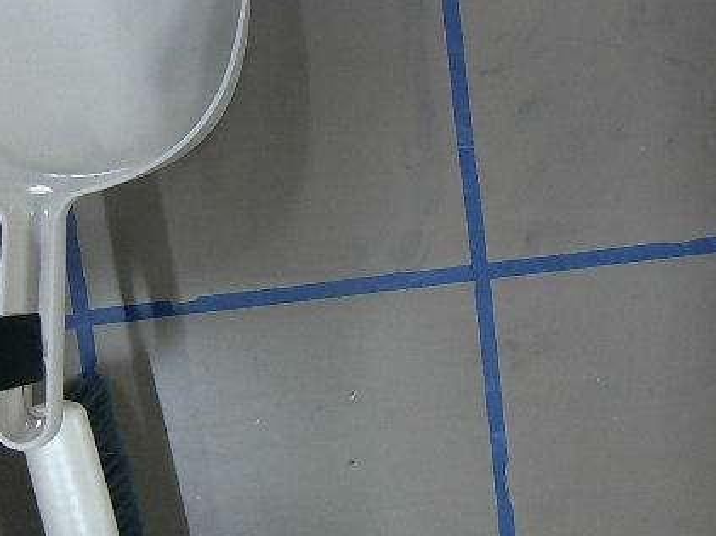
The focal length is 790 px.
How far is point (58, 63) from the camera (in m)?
0.464
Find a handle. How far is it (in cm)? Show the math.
Location: (65, 467)
Endpoints: (45, 534), (112, 517)
Apparent size = √((112 − 45)² + (534 − 517)²) = 69 px
Actual size ≈ 3.7 cm
Distance = focal length × actual size / apparent size = 790 × 3.7 / 69 = 42.4 cm
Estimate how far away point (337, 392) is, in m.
0.489
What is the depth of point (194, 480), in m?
0.492
